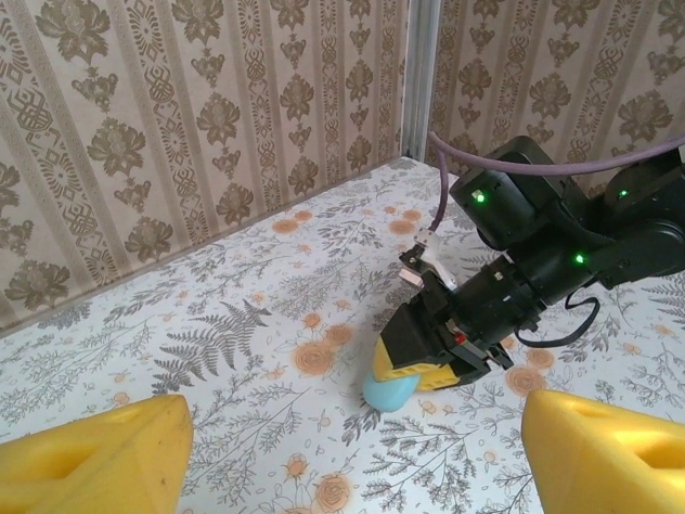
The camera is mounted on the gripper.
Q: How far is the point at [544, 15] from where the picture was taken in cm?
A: 63.6 cm
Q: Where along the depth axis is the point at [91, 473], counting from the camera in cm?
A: 6.2 cm
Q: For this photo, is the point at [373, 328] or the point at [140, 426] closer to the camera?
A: the point at [140, 426]
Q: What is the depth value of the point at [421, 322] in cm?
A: 35.3 cm
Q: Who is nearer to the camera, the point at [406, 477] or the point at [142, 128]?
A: the point at [406, 477]
